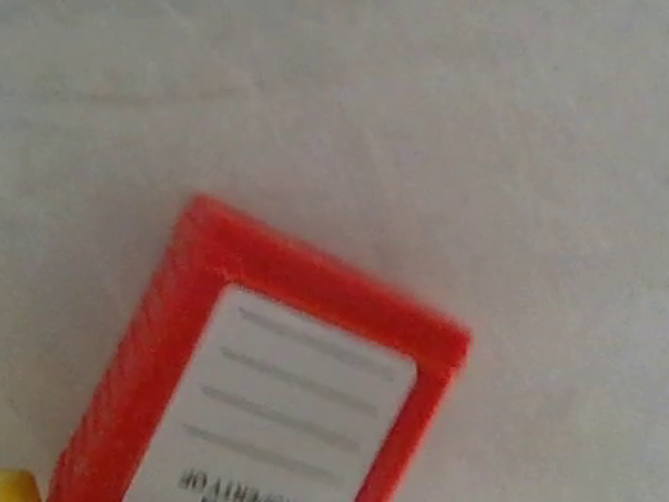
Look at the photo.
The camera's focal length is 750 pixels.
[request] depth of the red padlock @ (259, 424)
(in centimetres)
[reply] 9 cm
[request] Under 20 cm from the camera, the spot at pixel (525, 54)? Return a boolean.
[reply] true
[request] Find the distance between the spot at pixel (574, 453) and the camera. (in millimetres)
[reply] 129 mm
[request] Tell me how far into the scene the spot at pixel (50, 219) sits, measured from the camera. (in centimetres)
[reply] 10 cm
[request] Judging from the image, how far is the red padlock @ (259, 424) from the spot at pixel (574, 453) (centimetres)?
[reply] 6 cm
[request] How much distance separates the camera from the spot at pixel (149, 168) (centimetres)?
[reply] 10 cm
